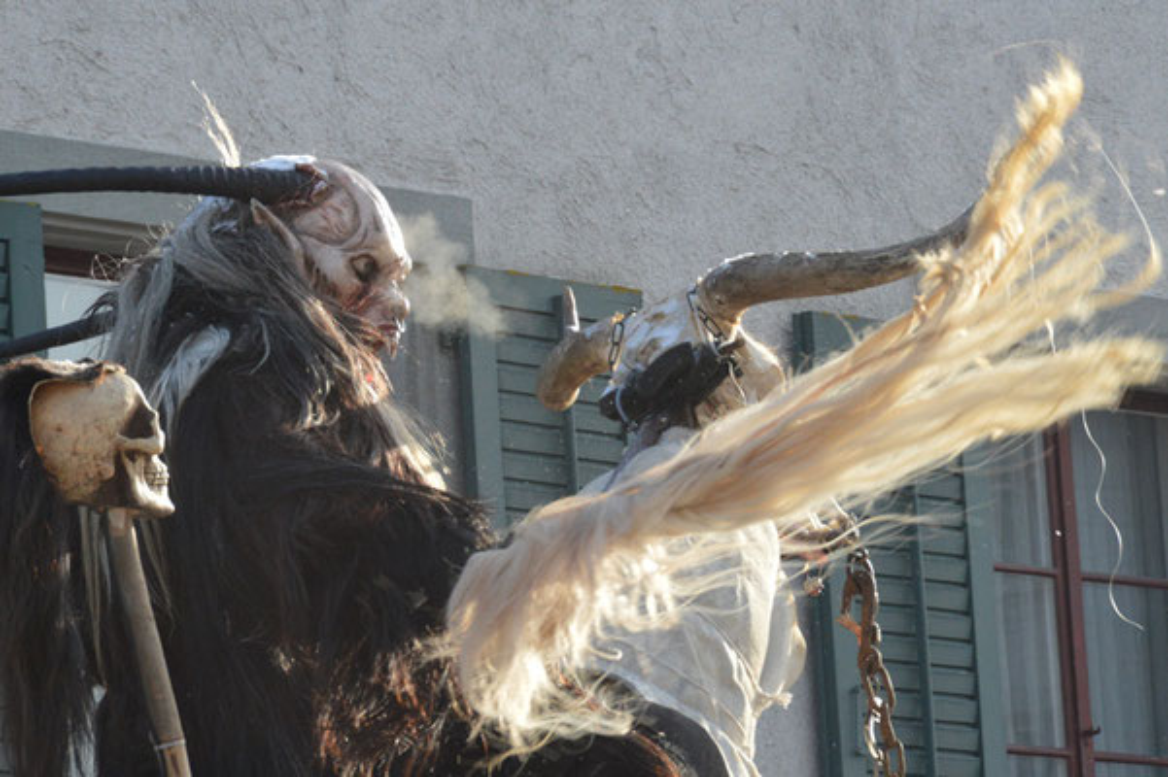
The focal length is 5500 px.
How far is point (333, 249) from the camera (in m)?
7.22
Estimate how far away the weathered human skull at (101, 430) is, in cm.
597.5
